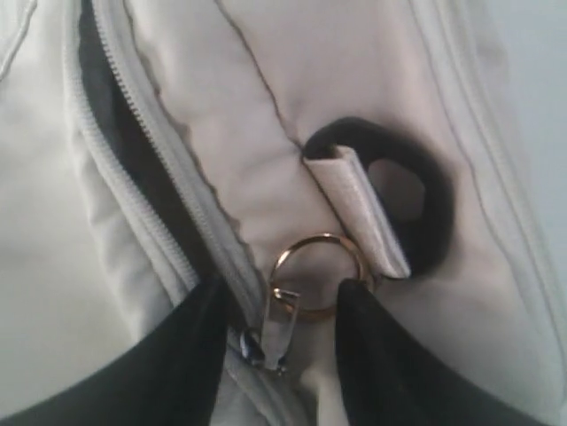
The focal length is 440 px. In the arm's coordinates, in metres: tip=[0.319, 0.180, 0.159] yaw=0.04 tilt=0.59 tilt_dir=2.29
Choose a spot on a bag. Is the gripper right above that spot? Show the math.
Bag: pixel (262, 148)
Where the gripper would land: (281, 309)
Offset right in the picture ≈ -0.001 m
Offset up in the picture ≈ 0.043 m
Picture right, in the arm's axes = (cos(yaw), sin(yaw)) = (cos(0.04), sin(0.04)) = (0.999, 0.040)
Picture up, in the arm's axes = (-sin(yaw), cos(yaw)) = (-0.040, 0.999)
Move = offset right × picture right + offset up × picture up = -0.001 × (0.999, 0.040) + 0.043 × (-0.040, 0.999) = (-0.003, 0.043) m
Goal = tip + move = (0.319, 0.180) + (-0.003, 0.043) = (0.316, 0.223) m
Length of the move = √((-0.003)² + 0.043²) = 0.043 m
Lined up (within 0.02 m)? 0.043 ≥ 0.02, so no
